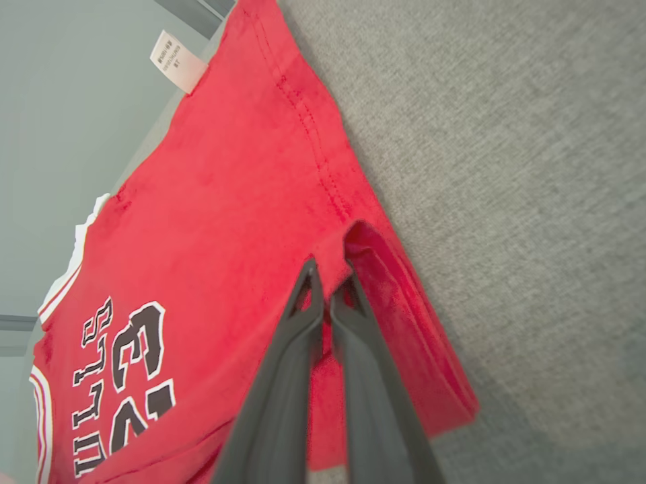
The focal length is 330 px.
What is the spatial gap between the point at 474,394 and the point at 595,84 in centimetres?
9.0

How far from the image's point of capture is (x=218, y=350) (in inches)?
5.87

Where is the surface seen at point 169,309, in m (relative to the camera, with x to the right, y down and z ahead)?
(-0.085, 0.038, 0.182)

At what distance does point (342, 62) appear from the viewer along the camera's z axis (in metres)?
0.147

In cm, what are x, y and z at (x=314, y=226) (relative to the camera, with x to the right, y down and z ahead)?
(-0.3, -0.6, 12.8)

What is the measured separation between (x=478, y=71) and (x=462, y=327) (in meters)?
0.082

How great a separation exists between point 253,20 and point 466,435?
214 mm

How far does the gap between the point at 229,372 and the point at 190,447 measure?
41 mm

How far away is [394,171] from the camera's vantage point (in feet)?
0.388

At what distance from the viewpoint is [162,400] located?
0.556 feet

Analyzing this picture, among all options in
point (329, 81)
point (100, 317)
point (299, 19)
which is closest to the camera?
point (329, 81)

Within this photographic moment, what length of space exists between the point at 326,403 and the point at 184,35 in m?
0.619

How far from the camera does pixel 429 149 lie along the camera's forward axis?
0.112 meters

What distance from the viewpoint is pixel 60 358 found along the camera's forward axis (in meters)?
0.296

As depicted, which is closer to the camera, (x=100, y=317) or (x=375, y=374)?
(x=375, y=374)

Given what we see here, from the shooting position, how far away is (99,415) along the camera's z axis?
217 mm

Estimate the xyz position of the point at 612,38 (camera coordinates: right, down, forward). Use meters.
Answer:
(0.077, -0.055, 0.086)

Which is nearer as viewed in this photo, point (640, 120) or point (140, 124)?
point (640, 120)

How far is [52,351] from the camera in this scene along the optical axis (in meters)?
0.319

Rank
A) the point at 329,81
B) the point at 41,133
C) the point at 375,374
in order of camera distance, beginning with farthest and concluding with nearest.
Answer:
the point at 41,133
the point at 329,81
the point at 375,374

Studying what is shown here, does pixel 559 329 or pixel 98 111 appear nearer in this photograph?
pixel 559 329

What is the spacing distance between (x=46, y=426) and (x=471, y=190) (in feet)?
1.292

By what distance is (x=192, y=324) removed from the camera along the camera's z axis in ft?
0.541
